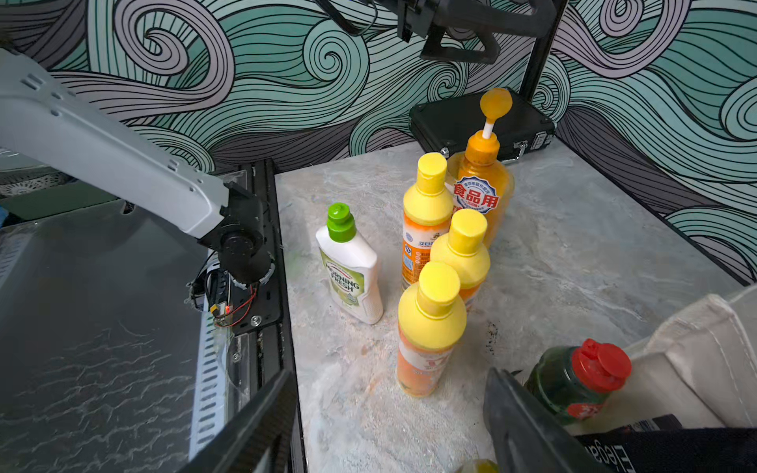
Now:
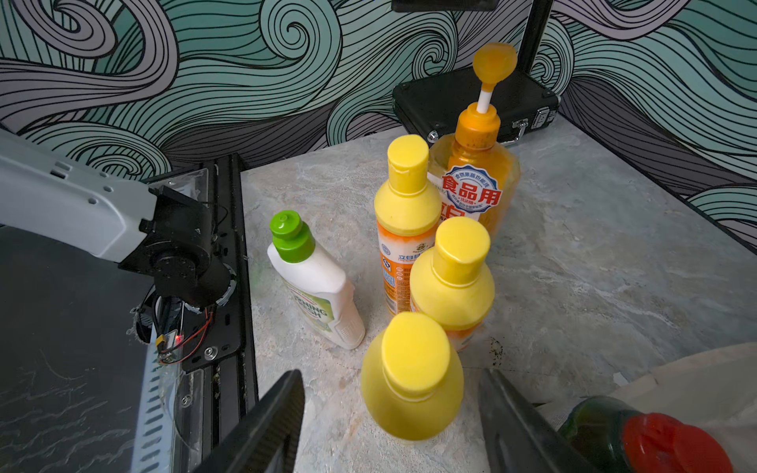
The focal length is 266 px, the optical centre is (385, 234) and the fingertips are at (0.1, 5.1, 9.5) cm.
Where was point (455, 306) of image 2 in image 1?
[462, 269]
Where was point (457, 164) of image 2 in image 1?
[466, 175]
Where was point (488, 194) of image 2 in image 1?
[489, 199]
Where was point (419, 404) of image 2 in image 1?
[440, 322]
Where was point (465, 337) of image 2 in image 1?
[468, 298]
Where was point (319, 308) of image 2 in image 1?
[354, 282]
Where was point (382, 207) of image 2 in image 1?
[409, 203]
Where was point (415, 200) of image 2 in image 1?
[435, 199]
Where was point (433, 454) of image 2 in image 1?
[437, 408]
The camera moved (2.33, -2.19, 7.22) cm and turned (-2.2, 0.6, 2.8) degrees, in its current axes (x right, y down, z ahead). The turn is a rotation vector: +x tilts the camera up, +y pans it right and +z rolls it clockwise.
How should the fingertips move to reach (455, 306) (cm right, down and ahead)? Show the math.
Same point in image 1: (462, 269)
Lens distortion: small
Without the rotation = (462, 269) rotated by (2.2, -0.6, -2.8) degrees = (460, 255)
Parallax in y = 255 - 306 = -51 px
Pixels from centre = 255 - 234 = 21 px
Depth = (focal length * move down - pixels from centre * move ahead) / parallax = (266 * (-2.19) - 21 * 7.22) / (-51) = (-582.54 - 151.62) / (-51) = -734.16 / (-51) = 14.4 cm
Right of the camera ~ 3.8 cm
Down from the camera ~ 3.6 cm
Offset = (right, down, depth) - fingertips = (3.8, 3.6, 14.4) - (0.1, 5.1, 9.5) = (3.7, -1.5, 4.9) cm
Would the fingertips close on that exact spot? no
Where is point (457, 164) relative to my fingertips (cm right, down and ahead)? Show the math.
Same point in image 1: (466, 175)
Lens distortion: small
Without the rotation = (466, 175) rotated by (2.2, -0.6, -2.8) degrees = (460, 161)
Parallax in x = 460 - 457 = 3 px, too small to triangulate
Depth ~ 23.8 cm
Right of the camera ~ 6.4 cm
Down from the camera ~ -5.8 cm
Offset = (right, down, depth) - fingertips = (6.4, -5.8, 23.8) - (0.1, 5.1, 9.5) = (6.3, -10.9, 14.3) cm
Would the fingertips close on that exact spot? no
